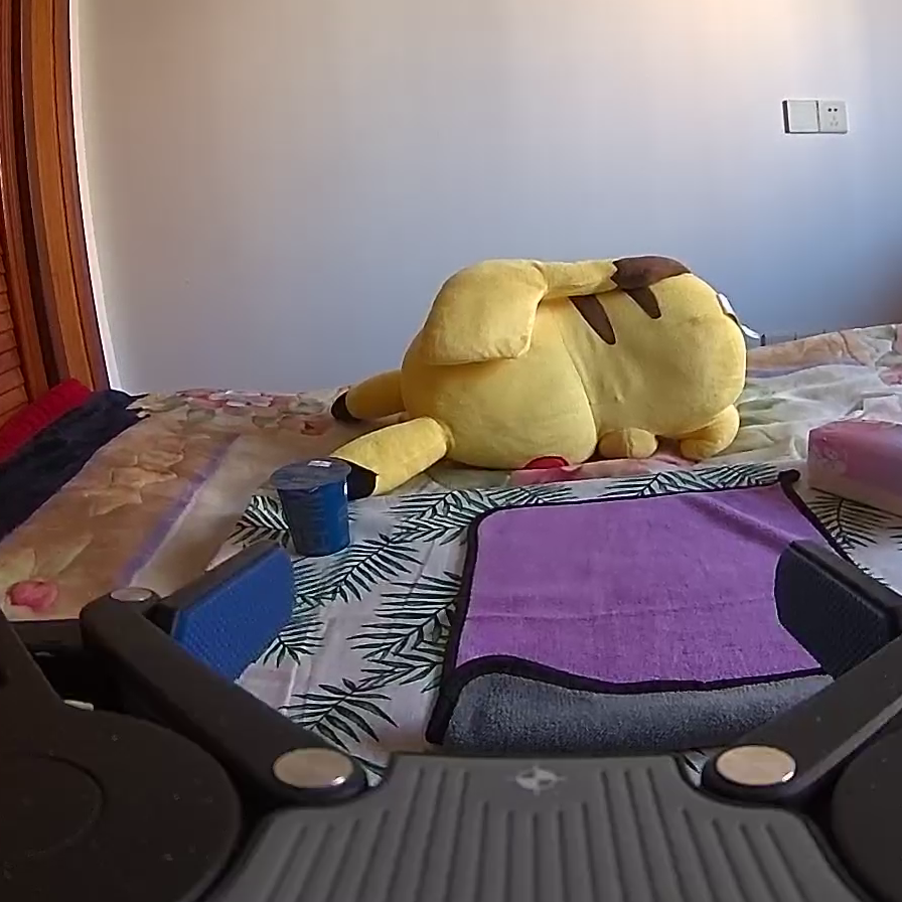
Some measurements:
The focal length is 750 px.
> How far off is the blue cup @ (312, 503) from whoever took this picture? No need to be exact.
56 cm
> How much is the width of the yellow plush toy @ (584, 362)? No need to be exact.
21 cm
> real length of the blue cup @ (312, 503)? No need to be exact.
8 cm
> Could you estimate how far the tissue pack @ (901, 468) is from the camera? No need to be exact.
55 cm
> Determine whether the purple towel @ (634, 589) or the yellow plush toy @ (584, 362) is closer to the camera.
the purple towel
